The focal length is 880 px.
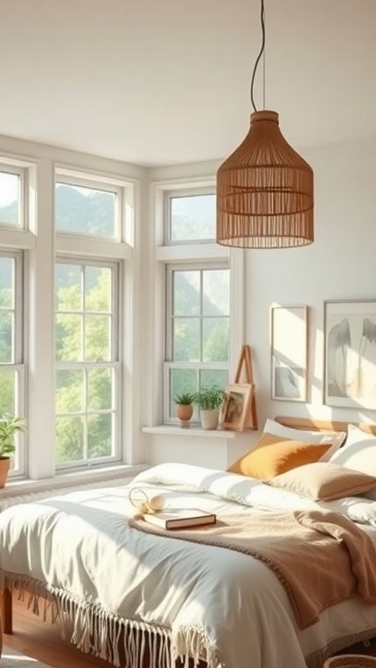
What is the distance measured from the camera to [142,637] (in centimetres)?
396

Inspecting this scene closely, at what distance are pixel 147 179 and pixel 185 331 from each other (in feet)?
3.82

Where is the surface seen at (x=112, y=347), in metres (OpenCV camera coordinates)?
(-0.56, 0.10, 6.56)

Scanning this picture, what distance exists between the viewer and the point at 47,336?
5878 mm

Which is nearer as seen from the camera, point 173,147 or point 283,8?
point 283,8

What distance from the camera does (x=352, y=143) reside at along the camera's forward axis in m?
5.63

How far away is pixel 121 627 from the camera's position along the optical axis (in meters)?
4.10

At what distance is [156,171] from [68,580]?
3.43 metres

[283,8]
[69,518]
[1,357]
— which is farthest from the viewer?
[1,357]

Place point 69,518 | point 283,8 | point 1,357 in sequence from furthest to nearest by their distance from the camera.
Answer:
point 1,357
point 69,518
point 283,8

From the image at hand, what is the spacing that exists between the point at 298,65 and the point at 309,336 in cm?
213

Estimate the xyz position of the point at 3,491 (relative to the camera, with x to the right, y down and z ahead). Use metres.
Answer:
(-1.15, 0.98, 5.49)

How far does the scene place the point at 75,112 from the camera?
504 centimetres

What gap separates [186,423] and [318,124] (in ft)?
7.69

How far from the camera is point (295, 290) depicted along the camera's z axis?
591 centimetres

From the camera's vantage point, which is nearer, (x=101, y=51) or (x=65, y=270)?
(x=101, y=51)

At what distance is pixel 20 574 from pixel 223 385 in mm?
2467

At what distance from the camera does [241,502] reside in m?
4.68

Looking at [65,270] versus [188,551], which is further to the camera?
[65,270]

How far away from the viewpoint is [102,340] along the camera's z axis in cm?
650

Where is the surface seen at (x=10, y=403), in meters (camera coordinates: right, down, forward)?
(-1.17, 0.46, 5.84)

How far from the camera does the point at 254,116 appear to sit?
3.31 meters

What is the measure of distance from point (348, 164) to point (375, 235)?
51cm
